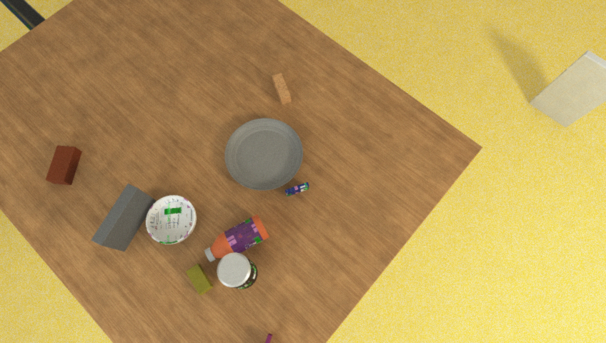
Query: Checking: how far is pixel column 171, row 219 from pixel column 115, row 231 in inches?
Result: 5.0
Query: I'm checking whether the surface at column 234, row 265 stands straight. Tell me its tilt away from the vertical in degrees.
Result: 90
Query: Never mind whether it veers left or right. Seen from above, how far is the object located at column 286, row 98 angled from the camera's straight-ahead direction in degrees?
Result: 19
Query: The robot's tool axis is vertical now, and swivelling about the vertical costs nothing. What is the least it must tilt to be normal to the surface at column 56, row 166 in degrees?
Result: 0
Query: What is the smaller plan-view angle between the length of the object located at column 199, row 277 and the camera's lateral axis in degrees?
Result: 54
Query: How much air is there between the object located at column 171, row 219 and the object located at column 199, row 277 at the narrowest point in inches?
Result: 2.6
